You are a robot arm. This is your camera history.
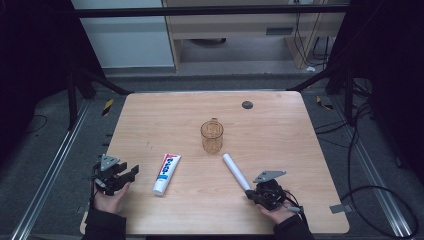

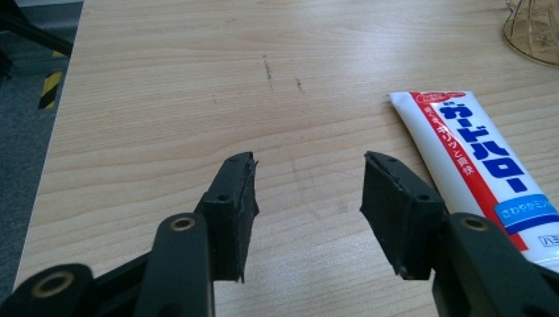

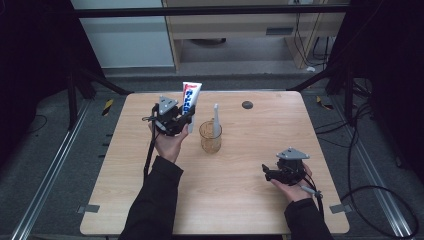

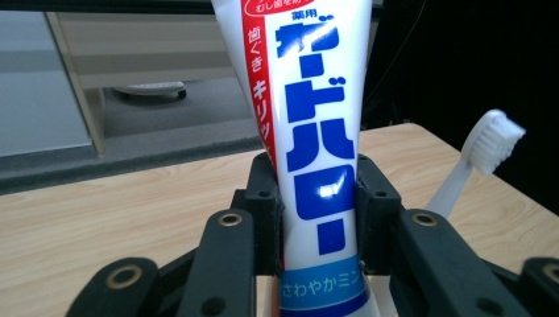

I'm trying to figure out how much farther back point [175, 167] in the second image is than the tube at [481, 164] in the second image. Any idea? 3.0 centimeters
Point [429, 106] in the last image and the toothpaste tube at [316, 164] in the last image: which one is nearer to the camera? the toothpaste tube at [316, 164] in the last image
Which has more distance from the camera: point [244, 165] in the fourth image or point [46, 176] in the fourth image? point [46, 176] in the fourth image
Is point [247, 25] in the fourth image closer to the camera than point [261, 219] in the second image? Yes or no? yes
